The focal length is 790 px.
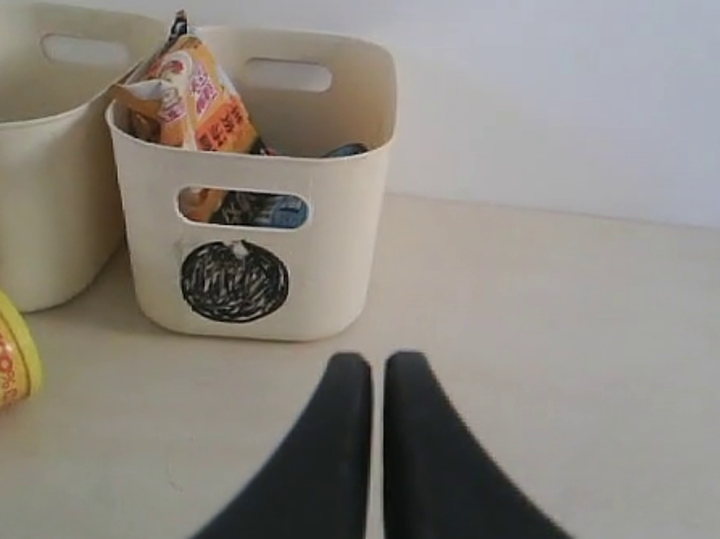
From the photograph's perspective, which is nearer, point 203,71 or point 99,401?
point 99,401

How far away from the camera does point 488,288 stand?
60.9cm

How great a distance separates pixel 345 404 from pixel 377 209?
406 millimetres

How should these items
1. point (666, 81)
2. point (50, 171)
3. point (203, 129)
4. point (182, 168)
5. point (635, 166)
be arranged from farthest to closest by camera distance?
point (635, 166), point (666, 81), point (203, 129), point (50, 171), point (182, 168)

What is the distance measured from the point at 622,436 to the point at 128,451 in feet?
0.942

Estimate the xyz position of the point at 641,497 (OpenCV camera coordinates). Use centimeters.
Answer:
(15.5, 12.5, 44.9)

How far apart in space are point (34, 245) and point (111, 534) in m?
0.194

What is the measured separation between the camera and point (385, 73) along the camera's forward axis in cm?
61.4

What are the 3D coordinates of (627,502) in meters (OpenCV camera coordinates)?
(0.146, 0.127, 0.445)

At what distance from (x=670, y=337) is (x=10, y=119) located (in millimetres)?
568

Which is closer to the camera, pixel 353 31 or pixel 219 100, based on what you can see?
pixel 219 100

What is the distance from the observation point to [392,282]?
607 mm

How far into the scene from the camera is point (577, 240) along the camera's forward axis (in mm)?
679

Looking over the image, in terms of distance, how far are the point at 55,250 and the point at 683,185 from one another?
1.685 ft

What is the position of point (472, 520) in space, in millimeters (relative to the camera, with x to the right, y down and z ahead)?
(10, 23, 76)

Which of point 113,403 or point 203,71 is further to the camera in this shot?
point 203,71

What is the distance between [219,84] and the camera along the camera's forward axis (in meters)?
0.560

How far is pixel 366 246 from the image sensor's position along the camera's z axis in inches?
20.18

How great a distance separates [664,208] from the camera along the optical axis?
2.315 ft

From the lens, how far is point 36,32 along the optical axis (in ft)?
2.199

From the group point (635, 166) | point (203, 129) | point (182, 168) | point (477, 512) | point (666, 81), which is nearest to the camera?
point (477, 512)

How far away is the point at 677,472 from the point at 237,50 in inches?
17.68

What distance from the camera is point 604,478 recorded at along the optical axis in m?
0.458
